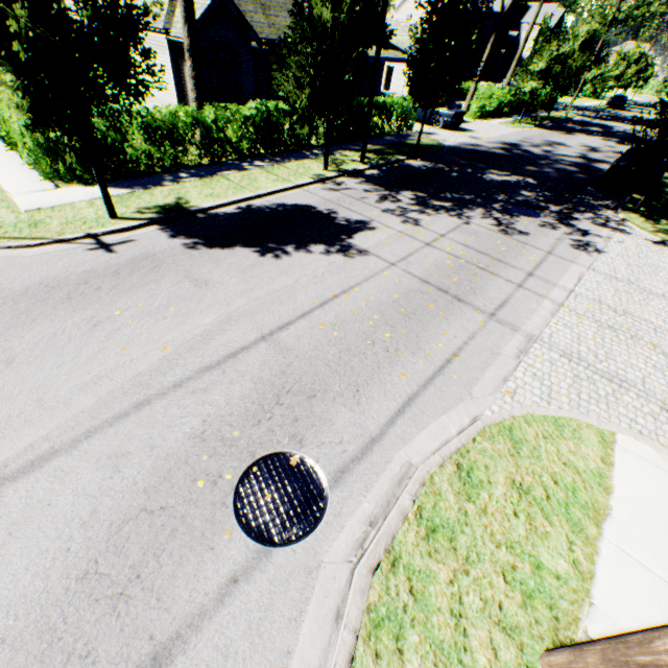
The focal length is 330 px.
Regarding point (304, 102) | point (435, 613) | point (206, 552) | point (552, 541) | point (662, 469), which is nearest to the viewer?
point (435, 613)

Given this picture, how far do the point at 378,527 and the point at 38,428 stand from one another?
4.58 meters

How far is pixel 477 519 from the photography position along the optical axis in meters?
4.05

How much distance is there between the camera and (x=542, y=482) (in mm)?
4484

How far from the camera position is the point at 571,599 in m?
3.54

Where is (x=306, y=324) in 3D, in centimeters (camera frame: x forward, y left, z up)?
(654, 54, 19)

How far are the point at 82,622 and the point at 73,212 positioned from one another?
9295 mm

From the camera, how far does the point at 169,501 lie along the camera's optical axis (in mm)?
3924

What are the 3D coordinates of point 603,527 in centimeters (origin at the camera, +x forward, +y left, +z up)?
(413, -334, -239)

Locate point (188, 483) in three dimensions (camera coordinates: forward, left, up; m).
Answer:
(4.09, 1.78, -1.83)

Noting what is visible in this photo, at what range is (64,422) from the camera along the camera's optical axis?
4.52 meters

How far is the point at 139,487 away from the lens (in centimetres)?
400

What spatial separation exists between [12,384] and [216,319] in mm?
3044

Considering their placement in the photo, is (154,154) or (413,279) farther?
(154,154)

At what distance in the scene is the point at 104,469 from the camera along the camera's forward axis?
162 inches

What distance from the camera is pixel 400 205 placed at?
11766 millimetres

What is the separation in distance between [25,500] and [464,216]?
12663 mm

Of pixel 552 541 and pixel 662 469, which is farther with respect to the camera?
pixel 662 469

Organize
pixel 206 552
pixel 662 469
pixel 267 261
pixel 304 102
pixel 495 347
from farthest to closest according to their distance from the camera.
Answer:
pixel 304 102 → pixel 267 261 → pixel 495 347 → pixel 662 469 → pixel 206 552

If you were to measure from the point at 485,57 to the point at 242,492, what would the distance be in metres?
35.2

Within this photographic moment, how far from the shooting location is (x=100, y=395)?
4883 millimetres

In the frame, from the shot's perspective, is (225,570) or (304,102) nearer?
(225,570)

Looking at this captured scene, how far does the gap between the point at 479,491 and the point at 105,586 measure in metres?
4.28
